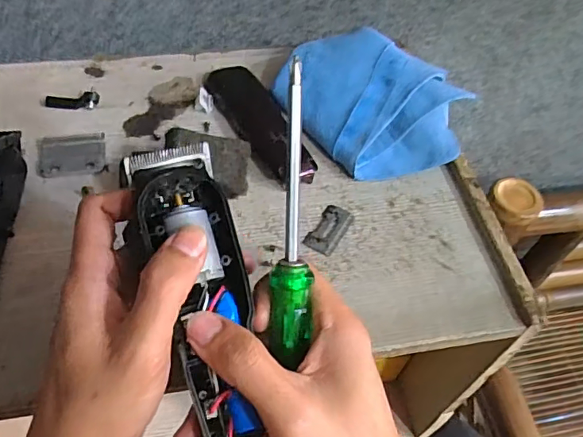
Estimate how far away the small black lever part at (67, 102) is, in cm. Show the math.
Endpoints: (43, 105), (99, 98)
Actual span ≈ 4.7 cm
Span in the image = √((99 - 43)² + (105 - 98)²) = 56 px
Focal length ≈ 520 px
Distance from the camera = focal length × actual span / span in the image = 520 × 4.7 / 56 = 43.6 cm
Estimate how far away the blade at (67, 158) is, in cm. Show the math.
Endpoints: (37, 158), (105, 152)
Actual span ≈ 5.3 cm
Span in the image = √((105 - 37)² + (158 - 152)²) = 68 px
Distance from the camera = focal length × actual span / span in the image = 520 × 5.3 / 68 = 40.5 cm
